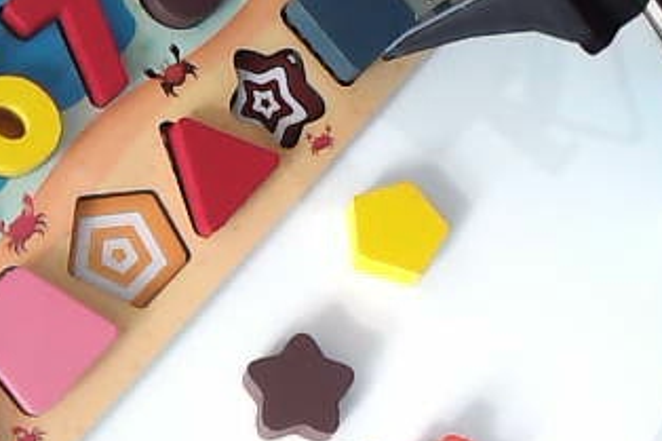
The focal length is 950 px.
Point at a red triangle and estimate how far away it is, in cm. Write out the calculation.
Pixel: (222, 169)
Opposite edges: (179, 183), (273, 151)
Size in pixels = √((273 - 179)² + (183 - 151)²) = 99 px
Physical size ≈ 3.2 cm
Depth = focal length · physical size / size in pixels = 950 · 3.2 / 99 = 30.7 cm
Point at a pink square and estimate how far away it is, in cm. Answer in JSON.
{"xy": [39, 338], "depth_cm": 26.5}
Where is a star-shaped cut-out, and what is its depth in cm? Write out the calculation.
Pixel: (296, 387)
Opposite edges: (245, 384), (348, 388)
Size in pixels = √((348 - 245)² + (388 - 384)²) = 103 px
Physical size ≈ 3.2 cm
Depth = focal length · physical size / size in pixels = 950 · 3.2 / 103 = 29.5 cm
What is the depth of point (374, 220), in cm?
31.9
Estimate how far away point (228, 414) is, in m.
0.294
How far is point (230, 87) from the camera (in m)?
0.311
